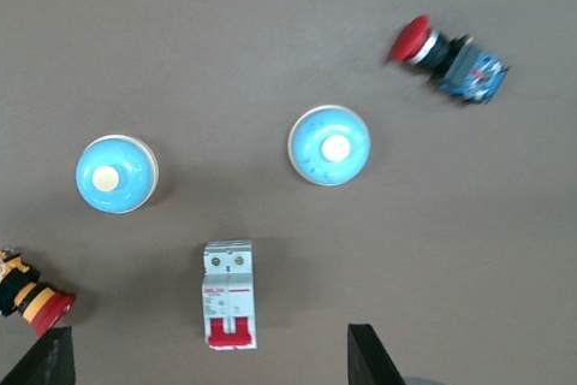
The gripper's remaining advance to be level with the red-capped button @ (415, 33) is 0.194 m.
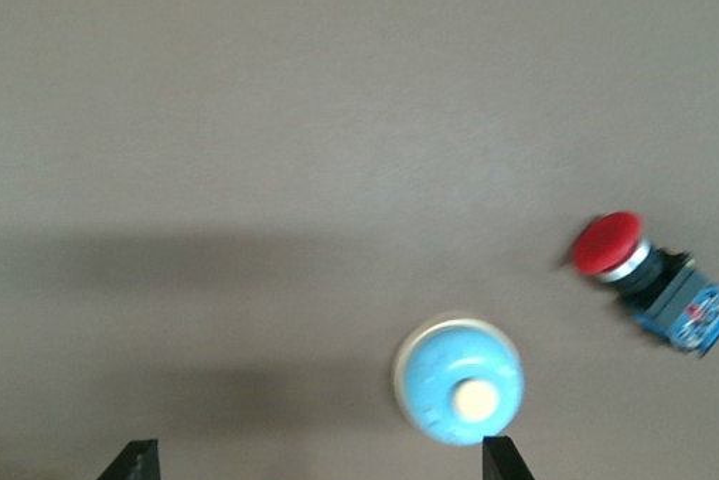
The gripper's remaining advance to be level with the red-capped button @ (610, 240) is 0.108 m.
